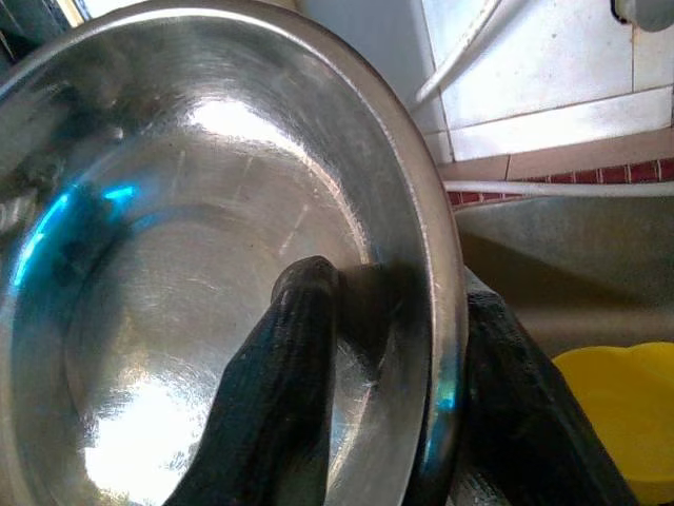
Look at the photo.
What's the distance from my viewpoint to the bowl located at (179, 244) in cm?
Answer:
13.1 centimetres
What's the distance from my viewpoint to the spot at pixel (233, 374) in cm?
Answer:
6.2 centimetres
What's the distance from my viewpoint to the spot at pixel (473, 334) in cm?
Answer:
6.5 centimetres
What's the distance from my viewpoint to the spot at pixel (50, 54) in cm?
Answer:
11.4 centimetres
